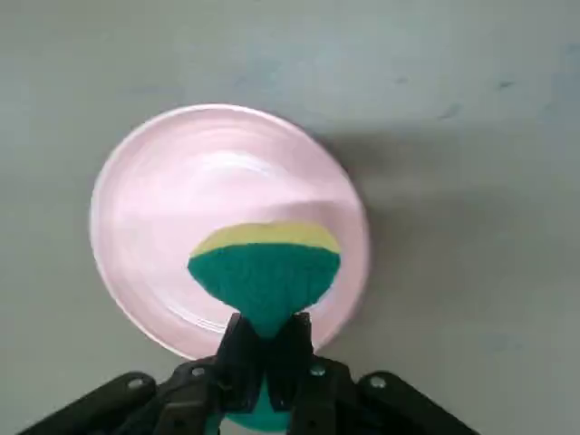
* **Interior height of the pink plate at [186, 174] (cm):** 2 centimetres
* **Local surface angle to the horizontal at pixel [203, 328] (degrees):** 21 degrees
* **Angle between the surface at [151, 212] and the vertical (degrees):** 78 degrees
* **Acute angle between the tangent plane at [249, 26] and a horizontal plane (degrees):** 0 degrees
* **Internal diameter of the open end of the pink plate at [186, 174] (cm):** 19 centimetres
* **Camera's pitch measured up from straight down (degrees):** 18 degrees
